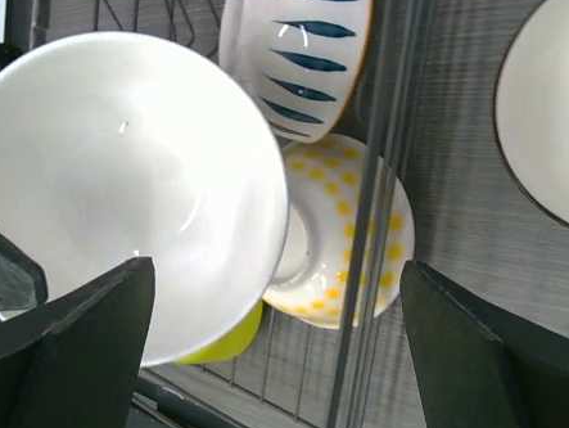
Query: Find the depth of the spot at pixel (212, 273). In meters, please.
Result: 0.193 m
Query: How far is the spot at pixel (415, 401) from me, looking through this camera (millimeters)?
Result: 318 mm
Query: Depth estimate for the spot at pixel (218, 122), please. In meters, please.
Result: 0.183 m
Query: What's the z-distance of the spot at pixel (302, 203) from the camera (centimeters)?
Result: 26.7 cm
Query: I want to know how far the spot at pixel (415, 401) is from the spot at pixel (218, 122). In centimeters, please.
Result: 23.0 cm
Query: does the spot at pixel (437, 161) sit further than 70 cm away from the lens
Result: No
